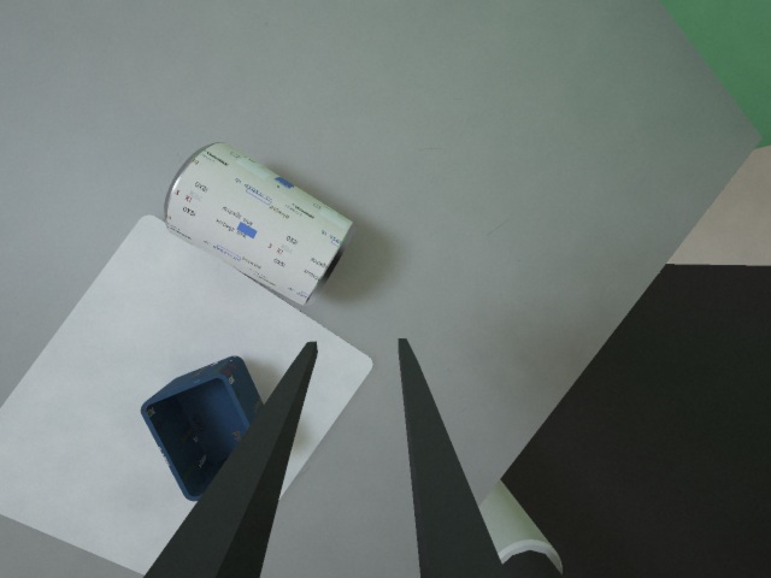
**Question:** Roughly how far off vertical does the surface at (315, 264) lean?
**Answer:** around 84°

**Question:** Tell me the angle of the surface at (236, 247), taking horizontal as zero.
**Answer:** around 34°

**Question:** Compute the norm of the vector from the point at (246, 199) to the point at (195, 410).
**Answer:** around 18.7 cm

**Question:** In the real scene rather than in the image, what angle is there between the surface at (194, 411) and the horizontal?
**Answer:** around 0°

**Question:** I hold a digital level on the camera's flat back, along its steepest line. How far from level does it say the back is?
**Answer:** around 11°

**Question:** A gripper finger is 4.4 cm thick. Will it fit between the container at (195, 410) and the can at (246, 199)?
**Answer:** yes

